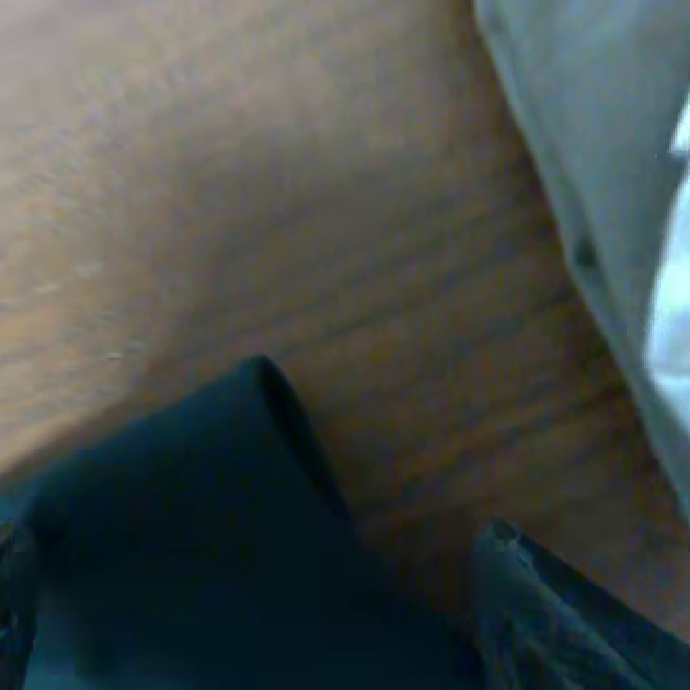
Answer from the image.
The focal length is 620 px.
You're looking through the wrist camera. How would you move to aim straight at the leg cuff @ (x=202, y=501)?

Left 1cm / up 0cm

